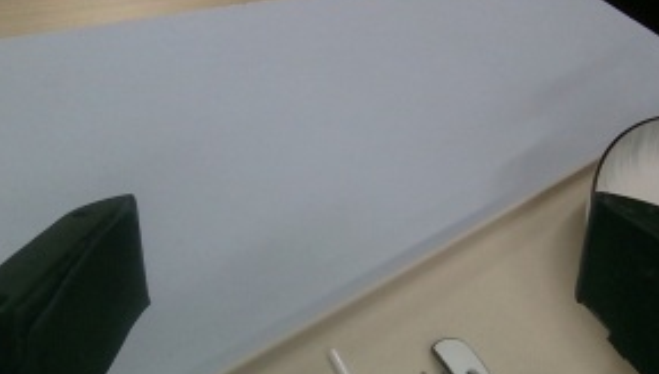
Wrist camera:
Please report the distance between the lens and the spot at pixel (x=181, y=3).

15.3 in.

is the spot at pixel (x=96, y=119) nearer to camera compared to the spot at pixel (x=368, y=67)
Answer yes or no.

Yes.

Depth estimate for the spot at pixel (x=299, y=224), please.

9.7 in.

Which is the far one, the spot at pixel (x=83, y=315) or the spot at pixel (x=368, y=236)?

The spot at pixel (x=368, y=236).

